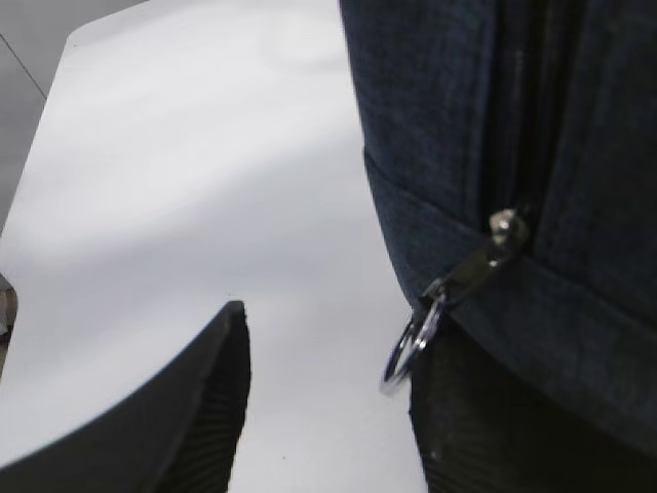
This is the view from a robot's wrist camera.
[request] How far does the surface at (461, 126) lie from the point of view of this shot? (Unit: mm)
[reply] Roughly 83 mm.
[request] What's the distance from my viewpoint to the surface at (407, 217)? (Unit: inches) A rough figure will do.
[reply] 4 in.
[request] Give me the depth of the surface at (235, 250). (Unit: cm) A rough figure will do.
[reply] It's 25 cm away.
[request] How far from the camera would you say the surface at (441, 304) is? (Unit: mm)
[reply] About 107 mm.
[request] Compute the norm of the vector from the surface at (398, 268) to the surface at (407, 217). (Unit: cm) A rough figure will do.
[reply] Best guess: 3 cm.
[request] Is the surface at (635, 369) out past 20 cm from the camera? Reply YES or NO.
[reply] NO.
